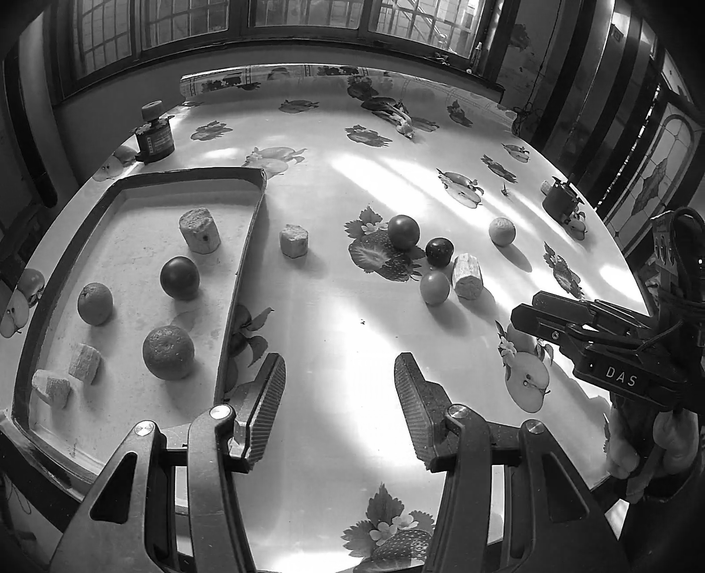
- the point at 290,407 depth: 16.0 cm
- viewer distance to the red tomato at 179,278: 17.3 cm
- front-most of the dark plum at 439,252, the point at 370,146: the dark plum at 439,252
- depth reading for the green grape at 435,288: 20.5 cm
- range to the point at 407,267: 24.0 cm
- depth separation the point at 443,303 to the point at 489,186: 14.3 cm
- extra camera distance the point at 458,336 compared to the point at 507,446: 14.3 cm
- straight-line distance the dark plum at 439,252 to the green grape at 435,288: 4.4 cm
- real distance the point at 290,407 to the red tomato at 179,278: 11.9 cm
